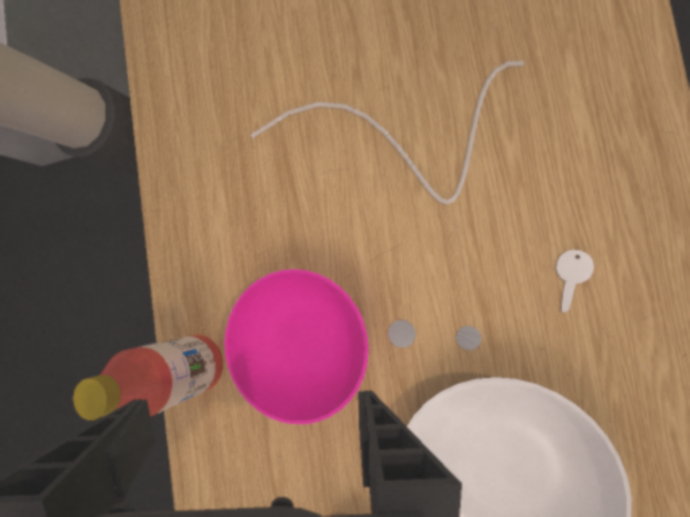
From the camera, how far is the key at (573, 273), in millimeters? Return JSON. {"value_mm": 341}
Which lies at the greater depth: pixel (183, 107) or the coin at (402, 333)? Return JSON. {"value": "pixel (183, 107)"}
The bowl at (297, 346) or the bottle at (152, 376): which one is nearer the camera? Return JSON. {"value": "bottle"}
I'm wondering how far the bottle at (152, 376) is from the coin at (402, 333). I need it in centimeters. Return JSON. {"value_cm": 21.2}
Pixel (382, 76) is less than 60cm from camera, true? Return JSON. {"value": true}
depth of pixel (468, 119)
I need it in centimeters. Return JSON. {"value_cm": 37.2}
